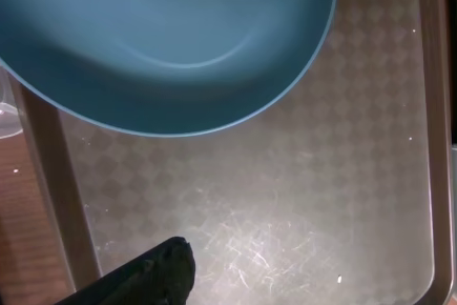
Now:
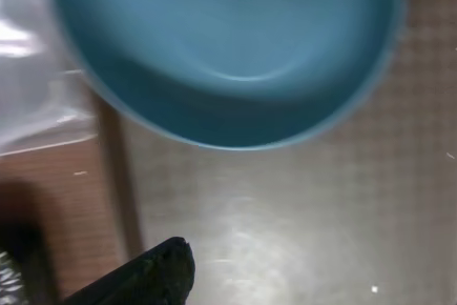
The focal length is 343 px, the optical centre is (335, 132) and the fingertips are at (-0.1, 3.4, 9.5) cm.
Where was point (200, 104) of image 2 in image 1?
[137, 91]
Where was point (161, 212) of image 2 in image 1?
[106, 209]
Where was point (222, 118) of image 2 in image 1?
[160, 104]
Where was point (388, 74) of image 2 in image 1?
[338, 55]
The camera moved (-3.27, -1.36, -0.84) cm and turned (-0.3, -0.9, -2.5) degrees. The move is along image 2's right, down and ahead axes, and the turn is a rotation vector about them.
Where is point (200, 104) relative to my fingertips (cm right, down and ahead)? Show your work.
Same point in image 1: (137, 91)
Lens distortion: small
Corrected for the turn = (137, 91) rotated by (0.3, 0.9, 2.5) degrees = (146, 81)
Shift in x = 146 - 200 = -54 px
Pixels from centre = 146 - 335 = -189 px
Depth = (focal length * move right - pixels from centre * move ahead) / shift = (343 * (-3.27) - (-189) * (-0.84)) / (-54) = (-1121.61 - 158.76) / (-54) = -1280.37 / (-54) = 23.7 cm
Right of the camera = (x - centre x) * depth / focal length = (200 - 335) * 23.7 / 343 = -9.3 cm
Down from the camera = (y - centre y) * depth / focal length = (104 - 132) * 23.7 / 343 = -1.9 cm
Offset = (right, down, depth) - fingertips = (-9.3, -1.9, 23.7) - (-0.1, 3.4, 9.5) = (-9.2, -5.3, 14.2) cm
Is that point where the fingertips would close? no
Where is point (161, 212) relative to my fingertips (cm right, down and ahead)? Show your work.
Same point in image 1: (106, 209)
Lens distortion: small
Corrected for the turn = (106, 209) rotated by (0.3, 0.9, 2.5) degrees = (111, 197)
Shift in x = 111 - 161 = -50 px
Pixels from centre = 111 - 335 = -224 px
Depth = (focal length * move right - pixels from centre * move ahead) / shift = (343 * (-3.27) - (-224) * (-0.84)) / (-50) = (-1121.61 - 188.16) / (-50) = -1309.77 / (-50) = 26.2 cm
Right of the camera ~ -13.5 cm
Down from the camera ~ 6.2 cm
Offset = (right, down, depth) - fingertips = (-13.5, 6.2, 26.2) - (-0.1, 3.4, 9.5) = (-13.4, 2.8, 16.7) cm
Is that point where the fingertips would close? no
